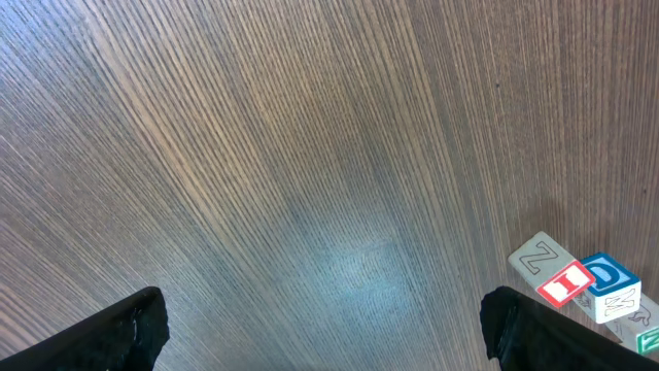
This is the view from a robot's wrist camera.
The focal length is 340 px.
1. Seen from the camera, which is farther off, the point at 210,166 or the point at 498,241?
the point at 498,241
2. The point at 210,166 is how far from the point at 534,332, in cm?
approx. 15.2 centimeters
3. Is the point at 530,165 less than 40 centimeters from the camera?
yes
